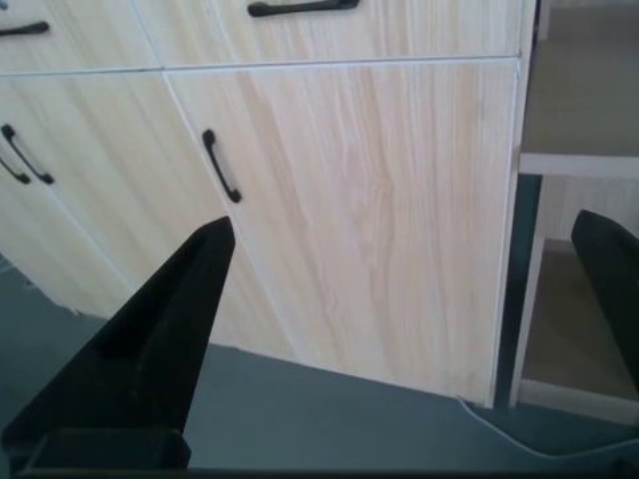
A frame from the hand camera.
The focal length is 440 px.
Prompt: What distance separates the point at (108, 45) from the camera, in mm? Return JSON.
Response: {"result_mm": 567}

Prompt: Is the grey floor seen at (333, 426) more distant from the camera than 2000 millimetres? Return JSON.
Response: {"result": false}

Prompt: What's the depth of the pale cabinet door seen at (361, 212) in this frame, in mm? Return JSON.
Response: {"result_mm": 605}

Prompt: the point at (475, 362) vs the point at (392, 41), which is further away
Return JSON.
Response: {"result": "point at (475, 362)"}

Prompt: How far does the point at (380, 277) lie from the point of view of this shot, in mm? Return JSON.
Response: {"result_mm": 688}

